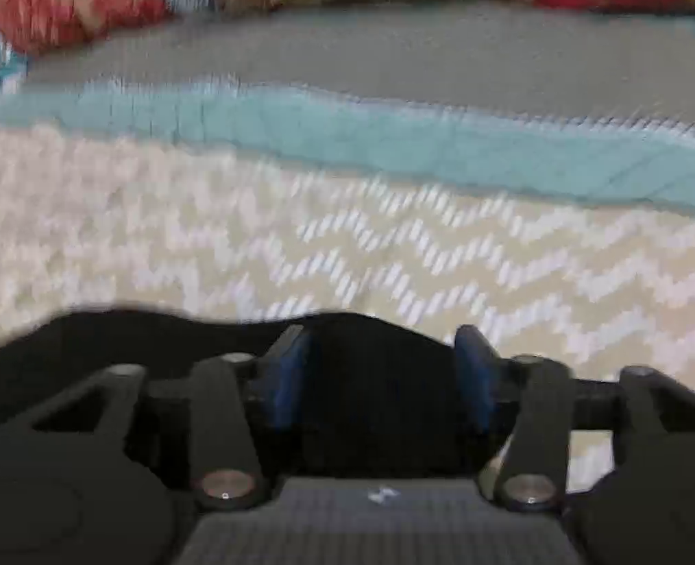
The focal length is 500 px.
the spot at pixel (464, 83) vs the bed at (458, 255), which is further away
the spot at pixel (464, 83)
distance camera the spot at pixel (58, 282)
roughly 318 mm
Depth of the spot at pixel (448, 121) from the viewer?
roughly 369 mm
